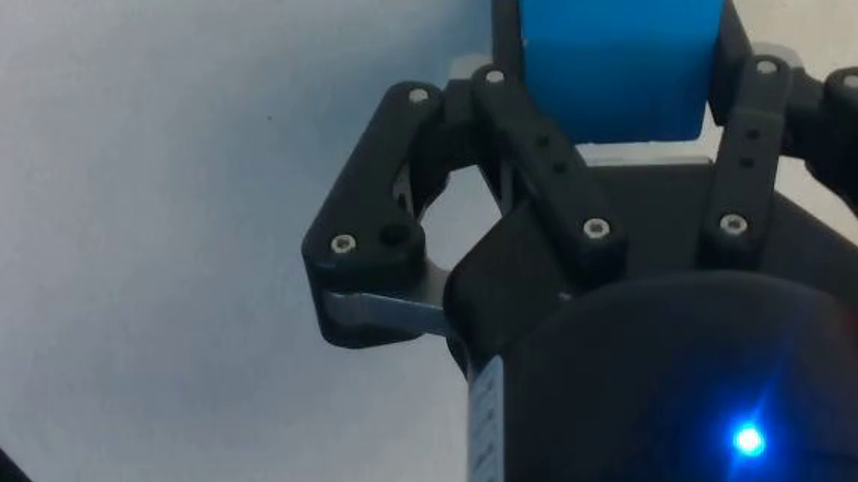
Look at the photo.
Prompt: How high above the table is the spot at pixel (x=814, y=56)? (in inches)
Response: 0.0 inches.

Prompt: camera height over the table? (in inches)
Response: 9.6 inches.

